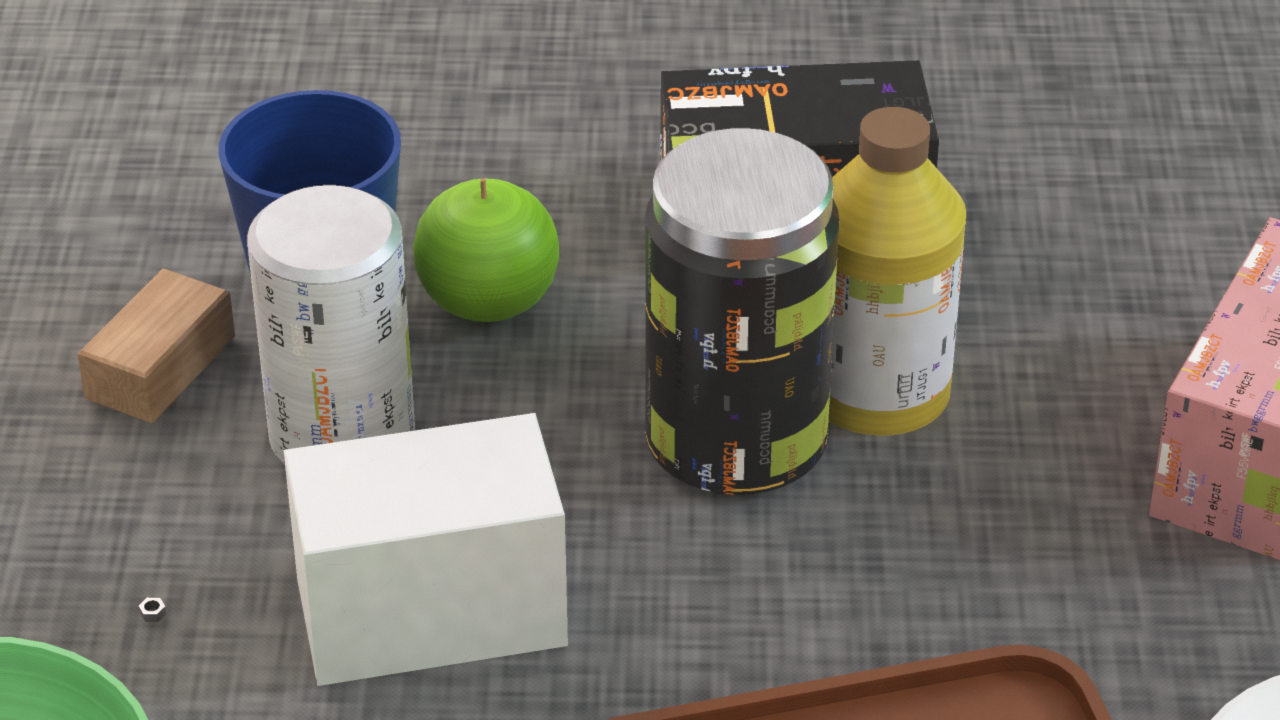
[request] Where along the depth axis is the jar at (739, 310), counting from the camera (feet)?
[reply] Approx. 4.2 feet
[request] Could you estimate how far the nut at (152, 605) is from the camera (feet)?
[reply] Approx. 4.2 feet
[request] The block at (156, 345) closer than 6 feet to the lens? Yes or no?
[reply] Yes
[request] Find the depth of the bottle at (894, 280). Answer in feet.
[reply] Approx. 4.3 feet
[request] Could you tell me how far apart the bottle at (894, 280) and the jar at (739, 310) really are (feet)?
[reply] Approx. 0.3 feet
[request] Please estimate how far the nut at (152, 605) lies from the block at (156, 345). Answer in feet.
[reply] Approx. 0.5 feet
[request] how far point (401, 309) from point (775, 84)
Answer in feet.
[reply] Approx. 0.8 feet
[request] Guess how far point (1271, 585) is from the lens. Answer in feet.
[reply] Approx. 4.3 feet
